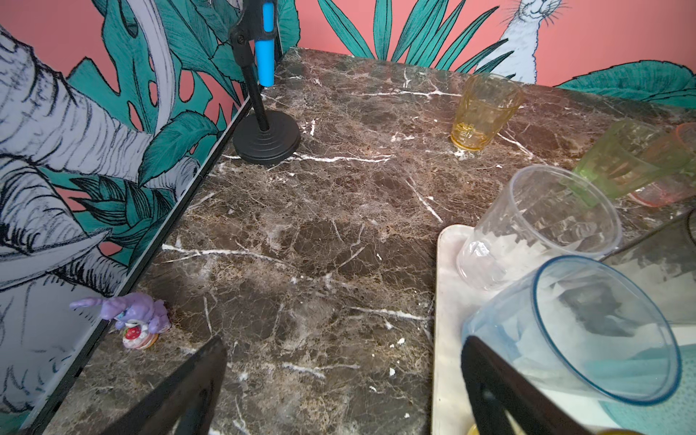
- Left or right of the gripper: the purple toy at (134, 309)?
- For the purple toy at (134, 309), it's left.
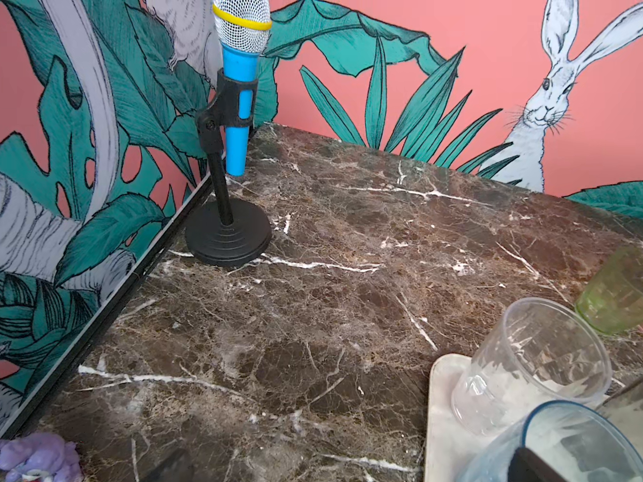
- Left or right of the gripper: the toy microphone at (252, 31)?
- For the toy microphone at (252, 31), it's left.
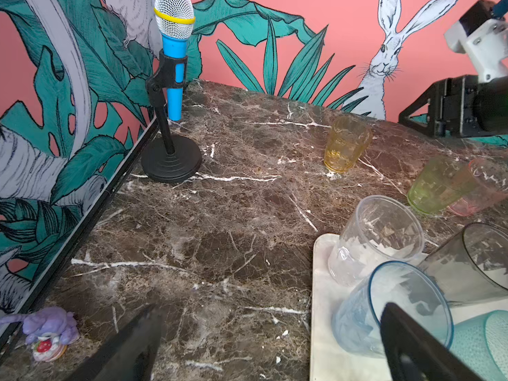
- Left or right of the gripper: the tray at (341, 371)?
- For the tray at (341, 371), it's right.
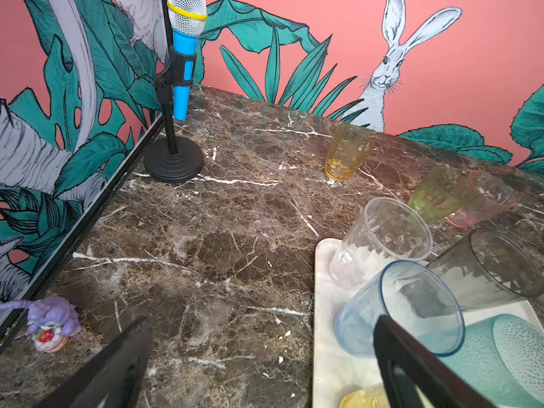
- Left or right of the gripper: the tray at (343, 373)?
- For the tray at (343, 373), it's right.
